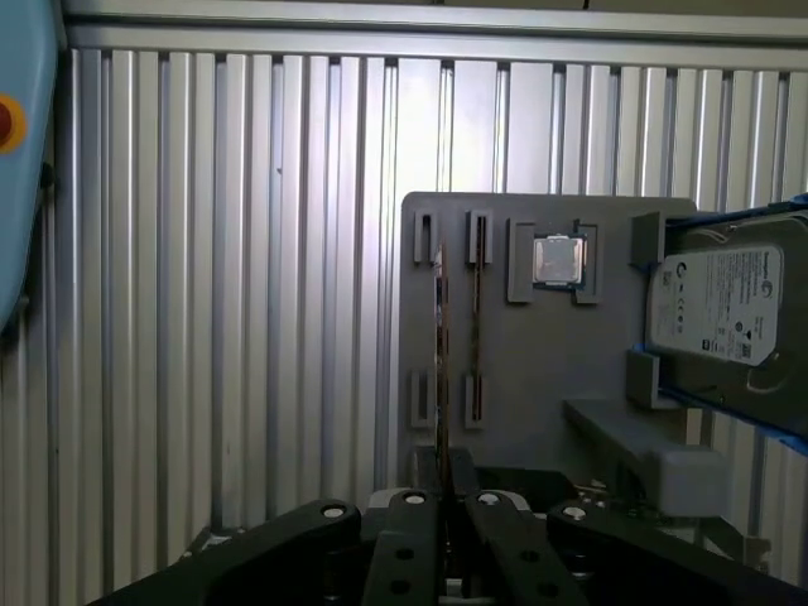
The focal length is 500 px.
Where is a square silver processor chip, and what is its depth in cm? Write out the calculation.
Pixel: (559, 255)
Edges: (557, 286), (560, 235)
Apparent span = sqrt((560 - 557)^2 + (286 - 235)^2) = 51 px
Actual span ≈ 3.4 cm
Depth = focal length * actual span / apparent span = 500 * 3.4 / 51 = 33.3 cm
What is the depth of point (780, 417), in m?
0.23
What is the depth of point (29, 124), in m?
0.31
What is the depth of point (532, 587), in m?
0.08
